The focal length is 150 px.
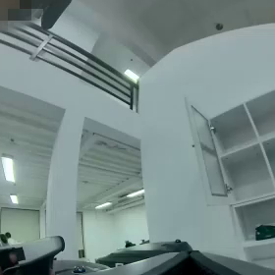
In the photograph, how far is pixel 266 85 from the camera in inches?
38.20

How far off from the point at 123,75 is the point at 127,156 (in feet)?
4.679

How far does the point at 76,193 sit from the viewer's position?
1.229 meters

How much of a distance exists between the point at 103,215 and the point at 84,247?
1.608 meters

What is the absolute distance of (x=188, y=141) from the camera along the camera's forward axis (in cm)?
140.2

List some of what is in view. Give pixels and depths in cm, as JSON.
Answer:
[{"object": "cabinet door", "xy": [206, 153], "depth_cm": 72.1}]

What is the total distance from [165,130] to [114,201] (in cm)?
429.6

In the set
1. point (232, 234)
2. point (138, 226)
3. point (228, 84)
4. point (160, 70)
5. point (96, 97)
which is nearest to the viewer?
point (232, 234)

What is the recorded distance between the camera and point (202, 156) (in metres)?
0.672

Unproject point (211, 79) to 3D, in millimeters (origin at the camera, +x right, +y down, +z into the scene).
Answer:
(736, -664, 1471)

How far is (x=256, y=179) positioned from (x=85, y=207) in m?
6.297

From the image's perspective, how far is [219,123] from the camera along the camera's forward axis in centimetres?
102.5

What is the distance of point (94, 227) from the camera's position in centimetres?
589.7

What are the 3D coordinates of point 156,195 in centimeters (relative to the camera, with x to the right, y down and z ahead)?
(17.9, 60.5, 147.9)

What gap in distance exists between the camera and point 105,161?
302.1 centimetres

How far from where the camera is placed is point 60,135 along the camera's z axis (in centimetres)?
139.4

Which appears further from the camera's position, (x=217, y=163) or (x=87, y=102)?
(x=87, y=102)

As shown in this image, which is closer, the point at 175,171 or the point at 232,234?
the point at 232,234
